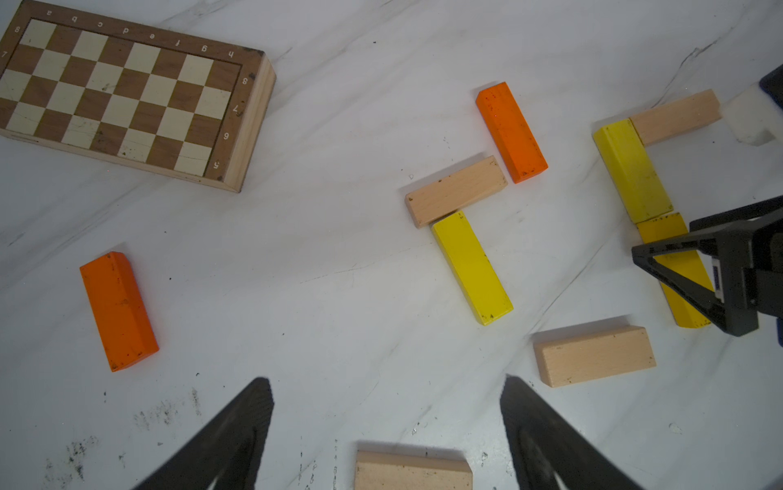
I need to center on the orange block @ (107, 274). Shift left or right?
left
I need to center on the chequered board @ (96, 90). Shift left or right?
left
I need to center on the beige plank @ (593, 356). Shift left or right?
right
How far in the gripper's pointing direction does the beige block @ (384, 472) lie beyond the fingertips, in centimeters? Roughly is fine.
5 cm
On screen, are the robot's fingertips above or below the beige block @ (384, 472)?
above
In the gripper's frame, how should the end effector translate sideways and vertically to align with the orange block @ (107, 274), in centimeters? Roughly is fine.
left 23 cm; down 4 cm
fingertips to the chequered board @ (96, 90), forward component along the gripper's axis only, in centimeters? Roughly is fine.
21 cm
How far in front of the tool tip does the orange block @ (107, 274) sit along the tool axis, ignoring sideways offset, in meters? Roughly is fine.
0.13 m
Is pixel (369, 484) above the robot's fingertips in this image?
no
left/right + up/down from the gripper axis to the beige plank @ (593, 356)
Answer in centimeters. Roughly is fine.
right 17 cm; down 9 cm
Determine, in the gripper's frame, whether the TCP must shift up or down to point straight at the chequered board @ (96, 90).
up
